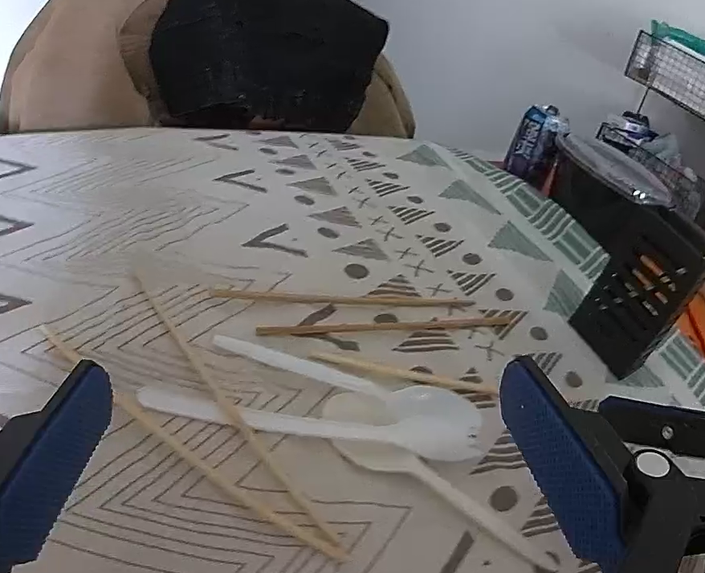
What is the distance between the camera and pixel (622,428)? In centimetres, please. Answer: That's 21.3 centimetres.
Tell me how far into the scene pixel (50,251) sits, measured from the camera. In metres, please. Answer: 0.274 metres.
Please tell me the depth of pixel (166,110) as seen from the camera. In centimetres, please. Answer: Depth: 48.7 centimetres.
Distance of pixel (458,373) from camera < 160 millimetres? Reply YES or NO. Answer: NO
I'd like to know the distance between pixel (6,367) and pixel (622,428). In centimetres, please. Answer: ~30.5 centimetres
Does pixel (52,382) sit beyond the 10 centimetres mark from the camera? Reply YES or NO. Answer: YES
